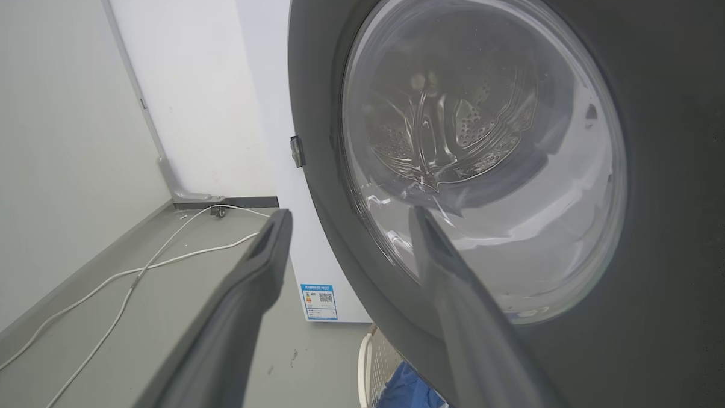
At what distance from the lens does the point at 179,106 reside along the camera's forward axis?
1.048m

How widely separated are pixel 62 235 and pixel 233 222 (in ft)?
1.621

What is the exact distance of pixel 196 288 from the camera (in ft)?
2.823

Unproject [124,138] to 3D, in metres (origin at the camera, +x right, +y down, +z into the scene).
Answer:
(-0.818, -0.226, 0.985)

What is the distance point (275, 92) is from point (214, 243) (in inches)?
31.35

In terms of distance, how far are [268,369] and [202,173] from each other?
860 mm

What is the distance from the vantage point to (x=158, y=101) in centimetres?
104.4

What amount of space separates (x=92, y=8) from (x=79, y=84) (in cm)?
25.2

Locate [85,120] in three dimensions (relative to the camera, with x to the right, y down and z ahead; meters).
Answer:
(-0.836, -0.253, 0.852)

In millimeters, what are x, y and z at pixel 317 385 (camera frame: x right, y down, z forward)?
(-89, 360, 586)

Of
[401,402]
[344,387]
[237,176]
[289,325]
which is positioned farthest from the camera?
[237,176]

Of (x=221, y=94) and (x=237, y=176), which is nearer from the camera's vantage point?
(x=221, y=94)

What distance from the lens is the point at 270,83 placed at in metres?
0.423

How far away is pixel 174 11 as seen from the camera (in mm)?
889

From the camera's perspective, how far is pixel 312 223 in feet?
1.772

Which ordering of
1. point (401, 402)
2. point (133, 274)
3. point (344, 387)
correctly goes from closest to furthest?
point (401, 402) < point (344, 387) < point (133, 274)

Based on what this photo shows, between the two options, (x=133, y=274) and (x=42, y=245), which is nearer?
(x=42, y=245)

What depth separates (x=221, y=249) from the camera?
40.06 inches

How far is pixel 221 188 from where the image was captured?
121.3 cm

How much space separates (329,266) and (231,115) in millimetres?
758

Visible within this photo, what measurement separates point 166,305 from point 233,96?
0.693m

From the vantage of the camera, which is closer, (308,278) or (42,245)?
(308,278)

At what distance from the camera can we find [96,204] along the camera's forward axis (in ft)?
2.940
